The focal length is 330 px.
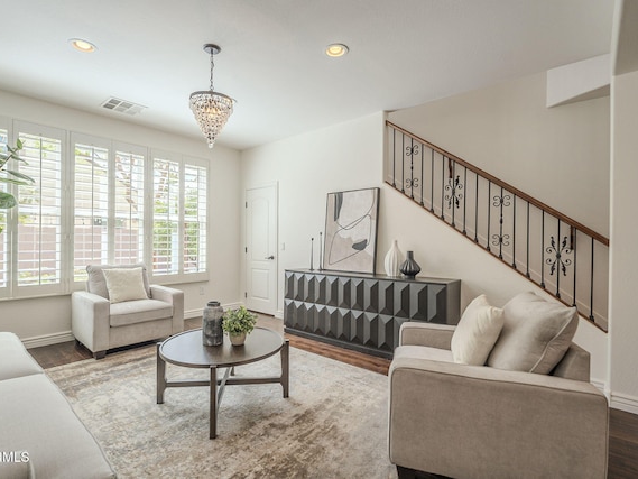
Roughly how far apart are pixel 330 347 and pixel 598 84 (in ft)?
11.6

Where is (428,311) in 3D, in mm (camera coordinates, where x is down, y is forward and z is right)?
(697, 3283, 1063)

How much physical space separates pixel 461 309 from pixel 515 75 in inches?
92.0

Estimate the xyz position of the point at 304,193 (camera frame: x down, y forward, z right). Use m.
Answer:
(-0.68, 4.95, -0.22)

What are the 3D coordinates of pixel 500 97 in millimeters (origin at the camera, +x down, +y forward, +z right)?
(-1556, 3721, 1978)

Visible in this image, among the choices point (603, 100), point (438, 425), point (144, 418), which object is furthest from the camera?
point (603, 100)

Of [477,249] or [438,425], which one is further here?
[477,249]

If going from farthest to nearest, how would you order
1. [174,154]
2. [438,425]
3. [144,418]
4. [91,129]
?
[174,154] → [91,129] → [144,418] → [438,425]

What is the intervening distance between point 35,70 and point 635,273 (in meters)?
5.28

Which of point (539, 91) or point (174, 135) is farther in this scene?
point (174, 135)

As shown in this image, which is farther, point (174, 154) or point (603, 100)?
point (174, 154)

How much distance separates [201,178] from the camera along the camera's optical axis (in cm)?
519

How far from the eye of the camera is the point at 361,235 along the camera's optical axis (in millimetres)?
4257

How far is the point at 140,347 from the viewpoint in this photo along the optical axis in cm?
370

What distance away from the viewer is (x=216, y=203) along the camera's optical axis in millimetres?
5454

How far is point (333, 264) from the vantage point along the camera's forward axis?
447 centimetres

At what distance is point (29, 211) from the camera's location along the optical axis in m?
3.54

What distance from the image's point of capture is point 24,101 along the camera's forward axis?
358 cm

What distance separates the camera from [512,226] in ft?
11.9

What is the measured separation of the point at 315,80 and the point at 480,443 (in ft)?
10.3

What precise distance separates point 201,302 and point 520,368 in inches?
181

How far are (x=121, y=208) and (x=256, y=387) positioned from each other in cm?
305

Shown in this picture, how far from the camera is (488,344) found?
1791 millimetres
